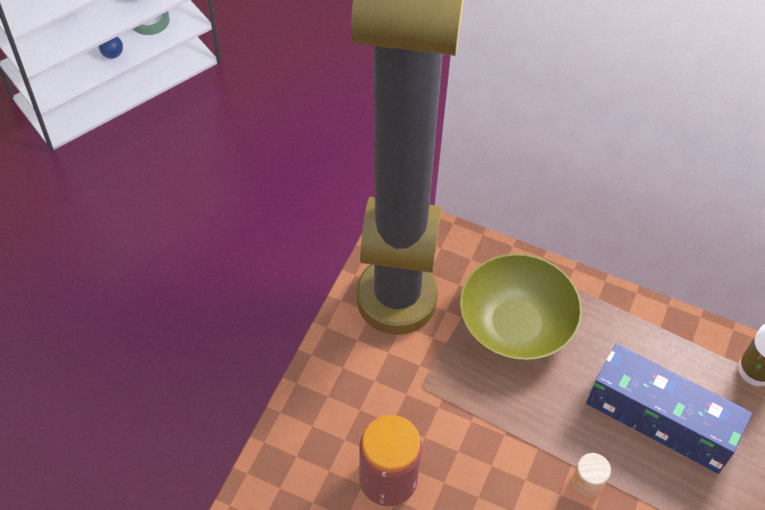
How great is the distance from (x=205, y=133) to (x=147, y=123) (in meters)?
0.157

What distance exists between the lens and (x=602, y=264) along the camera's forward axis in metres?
2.221

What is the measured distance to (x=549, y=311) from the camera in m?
1.665

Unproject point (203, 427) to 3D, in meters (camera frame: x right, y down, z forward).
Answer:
(-0.390, 0.376, 2.465)

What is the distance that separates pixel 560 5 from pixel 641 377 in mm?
588

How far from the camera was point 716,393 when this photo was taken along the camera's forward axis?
1608mm

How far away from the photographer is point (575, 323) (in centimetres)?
161.5

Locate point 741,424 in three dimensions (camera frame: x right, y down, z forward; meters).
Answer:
(0.476, 0.225, 1.500)

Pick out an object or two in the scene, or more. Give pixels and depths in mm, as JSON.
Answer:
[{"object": "jar", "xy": [390, 460], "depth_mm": 1405}, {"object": "cylinder", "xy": [591, 475], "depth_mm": 1487}]

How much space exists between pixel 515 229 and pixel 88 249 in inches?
42.14

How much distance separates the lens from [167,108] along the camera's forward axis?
9.645 feet

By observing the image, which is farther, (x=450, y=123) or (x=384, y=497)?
(x=450, y=123)

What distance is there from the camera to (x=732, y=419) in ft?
4.932

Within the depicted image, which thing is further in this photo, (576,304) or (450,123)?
(450,123)

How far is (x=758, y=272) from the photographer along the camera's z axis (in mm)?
2038

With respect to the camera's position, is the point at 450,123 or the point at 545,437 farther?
the point at 450,123

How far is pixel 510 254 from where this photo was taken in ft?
5.463

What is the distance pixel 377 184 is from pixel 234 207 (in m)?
1.455
